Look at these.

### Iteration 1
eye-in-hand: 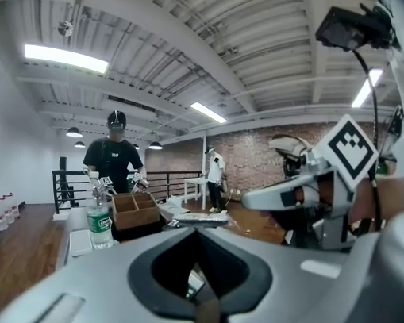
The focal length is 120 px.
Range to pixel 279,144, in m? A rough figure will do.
0.7
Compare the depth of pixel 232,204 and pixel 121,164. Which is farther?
pixel 232,204
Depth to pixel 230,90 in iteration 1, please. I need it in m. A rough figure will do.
2.3

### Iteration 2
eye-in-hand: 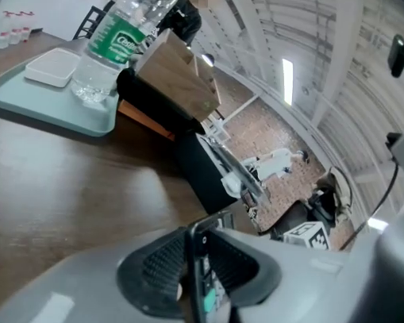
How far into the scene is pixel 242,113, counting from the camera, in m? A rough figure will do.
4.0
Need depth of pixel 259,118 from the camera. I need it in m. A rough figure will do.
3.6

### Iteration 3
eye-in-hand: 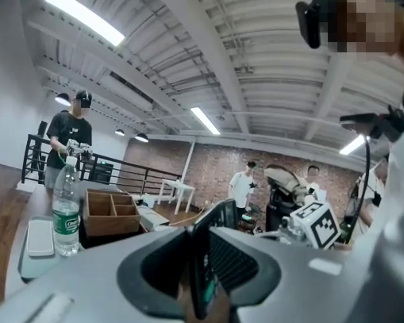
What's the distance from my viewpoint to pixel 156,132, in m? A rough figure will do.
5.6
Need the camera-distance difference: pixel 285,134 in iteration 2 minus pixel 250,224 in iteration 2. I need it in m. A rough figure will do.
2.7
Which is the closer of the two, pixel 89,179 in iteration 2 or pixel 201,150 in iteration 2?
pixel 89,179 in iteration 2
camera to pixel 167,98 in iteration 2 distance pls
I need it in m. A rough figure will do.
0.2
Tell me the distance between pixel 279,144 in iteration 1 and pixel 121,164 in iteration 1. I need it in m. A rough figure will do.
1.3
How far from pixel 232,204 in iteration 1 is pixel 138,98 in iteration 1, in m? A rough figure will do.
3.9
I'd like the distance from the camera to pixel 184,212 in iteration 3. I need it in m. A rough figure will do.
3.3
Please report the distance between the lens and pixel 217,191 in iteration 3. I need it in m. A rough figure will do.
3.8
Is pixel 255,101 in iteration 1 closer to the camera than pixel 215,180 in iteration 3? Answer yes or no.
Yes.
